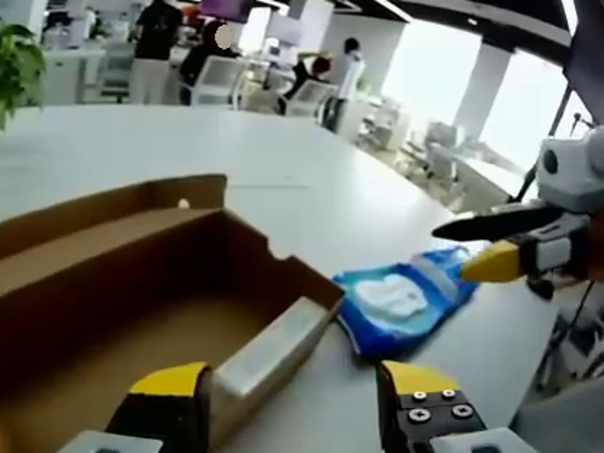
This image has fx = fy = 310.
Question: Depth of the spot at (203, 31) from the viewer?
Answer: Approx. 7.7 feet

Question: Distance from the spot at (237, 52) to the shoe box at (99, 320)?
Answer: Approx. 9.2 feet

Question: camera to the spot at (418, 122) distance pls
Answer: Approx. 15.5 feet

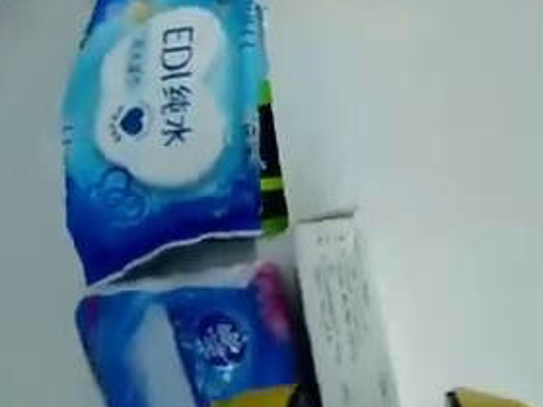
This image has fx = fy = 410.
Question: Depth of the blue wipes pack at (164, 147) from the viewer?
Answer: Approx. 0.6 feet

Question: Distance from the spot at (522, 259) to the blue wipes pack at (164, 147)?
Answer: Approx. 0.6 feet

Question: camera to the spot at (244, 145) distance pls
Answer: Approx. 0.6 feet

